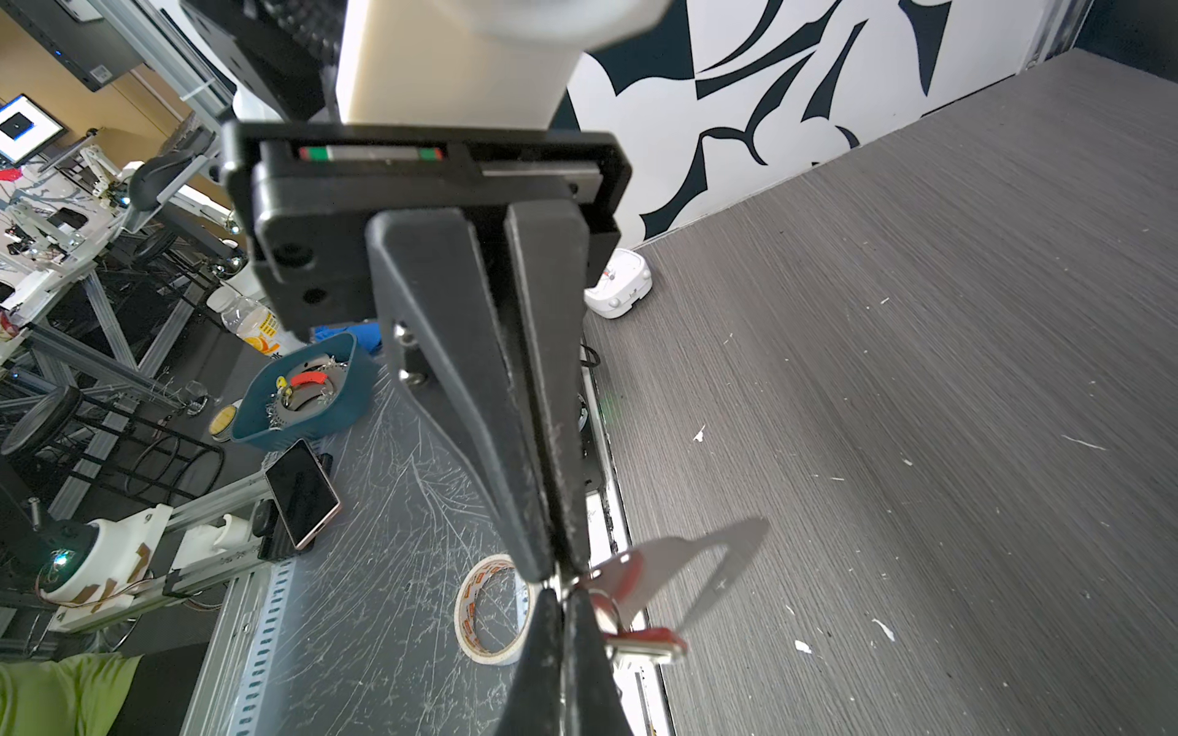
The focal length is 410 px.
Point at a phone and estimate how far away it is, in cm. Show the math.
Position in the image: (308, 504)
Edge pixels: (276, 507), (328, 479)
Apparent size = sqrt((328 - 276)^2 + (507 - 479)^2) = 59 px
True size: about 8.3 cm
Depth = focal length * true size / apparent size = 410 * 8.3 / 59 = 57.7 cm
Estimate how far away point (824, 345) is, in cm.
45.1
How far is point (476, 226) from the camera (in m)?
0.102
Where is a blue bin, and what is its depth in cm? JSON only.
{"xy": [251, 430], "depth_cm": 70.2}
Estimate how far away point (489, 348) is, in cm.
9.4
